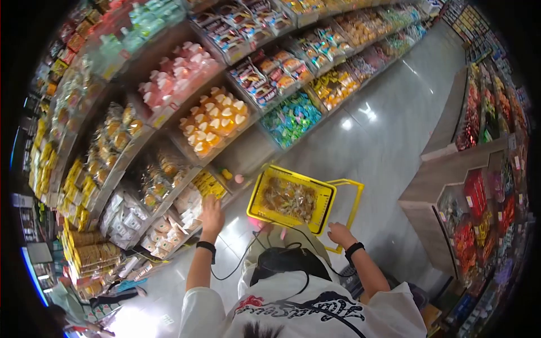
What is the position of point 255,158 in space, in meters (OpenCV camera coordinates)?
(-0.103, -0.072, 0.855)

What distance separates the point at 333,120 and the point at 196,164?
47.73 inches

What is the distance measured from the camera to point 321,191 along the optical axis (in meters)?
1.020

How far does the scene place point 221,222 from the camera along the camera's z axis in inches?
22.15

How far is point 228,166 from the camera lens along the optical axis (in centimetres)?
88.5

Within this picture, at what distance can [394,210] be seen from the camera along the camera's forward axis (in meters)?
1.237

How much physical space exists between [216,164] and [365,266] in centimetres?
83.7

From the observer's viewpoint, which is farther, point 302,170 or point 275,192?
point 302,170

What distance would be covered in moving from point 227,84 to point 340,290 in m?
0.805

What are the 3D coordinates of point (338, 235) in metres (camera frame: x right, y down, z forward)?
(0.213, 0.212, 0.537)

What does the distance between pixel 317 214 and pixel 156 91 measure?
974 millimetres

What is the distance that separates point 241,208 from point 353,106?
1.418 meters

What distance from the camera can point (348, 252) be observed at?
47.2cm

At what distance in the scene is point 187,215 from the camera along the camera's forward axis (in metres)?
0.724

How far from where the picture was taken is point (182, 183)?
0.581 meters

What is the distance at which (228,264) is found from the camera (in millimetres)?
1280

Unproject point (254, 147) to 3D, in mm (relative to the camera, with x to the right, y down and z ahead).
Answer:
(-111, -128, 876)

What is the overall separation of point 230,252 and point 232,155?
86.6 cm

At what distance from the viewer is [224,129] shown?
59.3 cm
